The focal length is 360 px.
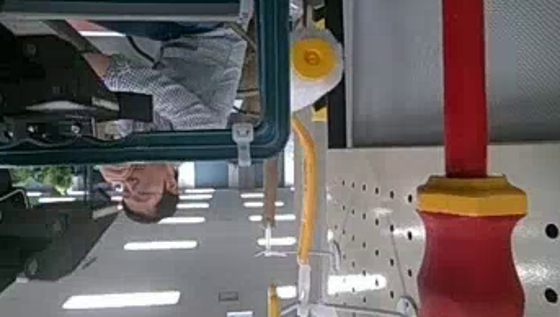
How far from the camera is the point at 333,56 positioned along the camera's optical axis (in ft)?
0.720

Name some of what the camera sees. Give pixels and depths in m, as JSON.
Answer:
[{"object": "person", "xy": [196, 85], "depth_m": 1.230}]

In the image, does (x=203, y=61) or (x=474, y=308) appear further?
(x=203, y=61)

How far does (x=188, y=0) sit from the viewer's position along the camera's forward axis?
288mm

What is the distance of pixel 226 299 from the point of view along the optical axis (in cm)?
317.0

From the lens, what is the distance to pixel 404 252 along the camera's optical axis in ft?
0.938

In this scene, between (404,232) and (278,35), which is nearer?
(278,35)

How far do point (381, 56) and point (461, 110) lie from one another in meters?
0.324

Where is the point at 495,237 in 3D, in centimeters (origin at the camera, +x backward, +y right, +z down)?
(-8.2, 4.9, 1.8)

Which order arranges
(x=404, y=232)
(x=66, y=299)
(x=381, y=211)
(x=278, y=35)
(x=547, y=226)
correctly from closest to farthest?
(x=278, y=35) < (x=547, y=226) < (x=404, y=232) < (x=381, y=211) < (x=66, y=299)

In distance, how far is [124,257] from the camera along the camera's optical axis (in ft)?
11.426

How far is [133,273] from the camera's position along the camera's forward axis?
335.0cm

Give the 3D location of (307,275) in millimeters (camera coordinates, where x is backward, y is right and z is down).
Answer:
(-260, 20, 86)

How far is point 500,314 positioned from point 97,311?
369.3cm

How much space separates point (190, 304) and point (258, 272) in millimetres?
700

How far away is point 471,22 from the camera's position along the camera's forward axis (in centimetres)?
8.8

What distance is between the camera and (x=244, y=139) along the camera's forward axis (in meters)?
0.138

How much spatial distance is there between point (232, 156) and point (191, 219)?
12.916 ft
